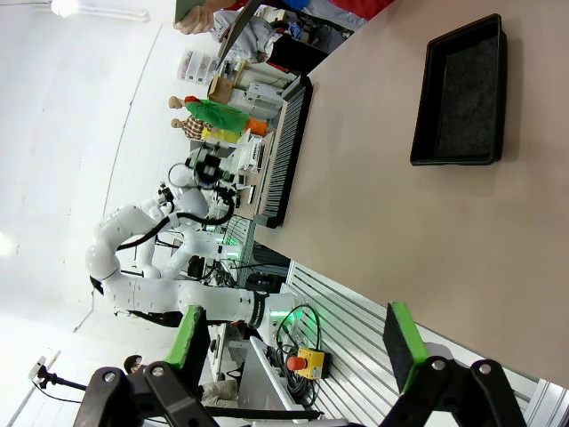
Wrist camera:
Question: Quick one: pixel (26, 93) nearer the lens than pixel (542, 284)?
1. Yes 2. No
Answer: 2

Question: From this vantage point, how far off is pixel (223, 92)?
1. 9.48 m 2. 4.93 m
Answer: 2

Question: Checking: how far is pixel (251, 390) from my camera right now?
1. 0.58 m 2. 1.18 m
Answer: 2

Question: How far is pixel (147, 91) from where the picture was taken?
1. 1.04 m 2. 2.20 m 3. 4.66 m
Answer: 3

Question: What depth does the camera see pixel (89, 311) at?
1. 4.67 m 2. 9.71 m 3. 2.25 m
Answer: 1

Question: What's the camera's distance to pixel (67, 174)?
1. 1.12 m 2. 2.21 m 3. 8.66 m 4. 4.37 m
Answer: 4

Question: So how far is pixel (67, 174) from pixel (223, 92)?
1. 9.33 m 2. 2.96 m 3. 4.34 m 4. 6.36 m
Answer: 2

